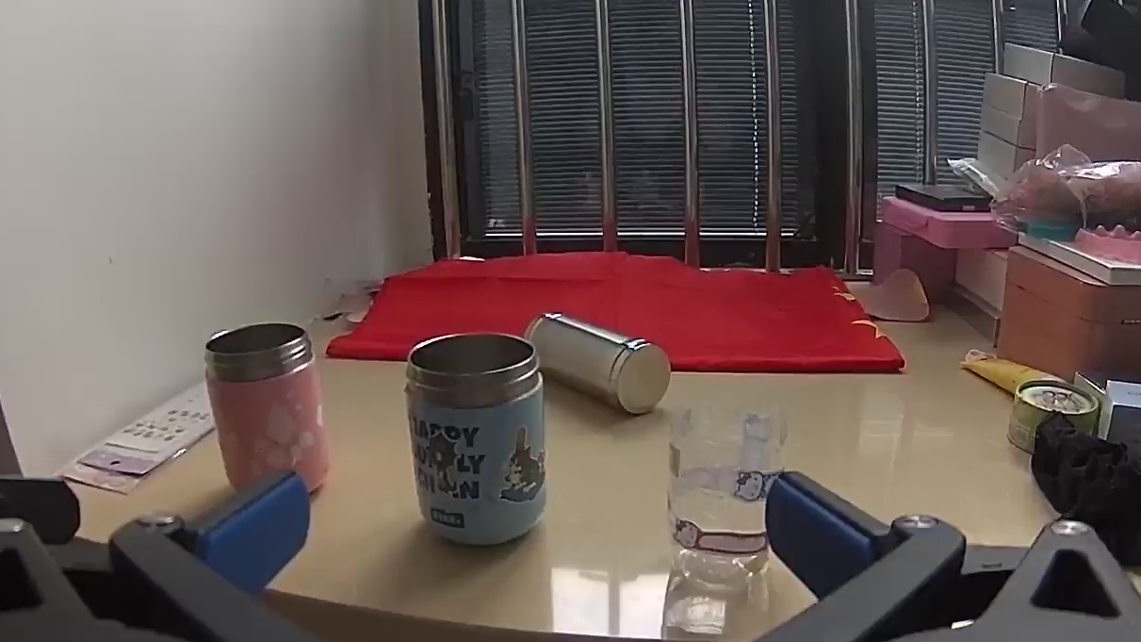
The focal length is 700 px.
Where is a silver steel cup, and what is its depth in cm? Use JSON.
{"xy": [599, 361], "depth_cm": 60.6}
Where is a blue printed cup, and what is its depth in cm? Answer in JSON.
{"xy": [474, 440], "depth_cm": 38.4}
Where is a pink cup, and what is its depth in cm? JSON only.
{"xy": [268, 403], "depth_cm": 44.0}
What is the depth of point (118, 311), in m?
0.59
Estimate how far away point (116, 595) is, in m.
0.08
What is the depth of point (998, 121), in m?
0.85
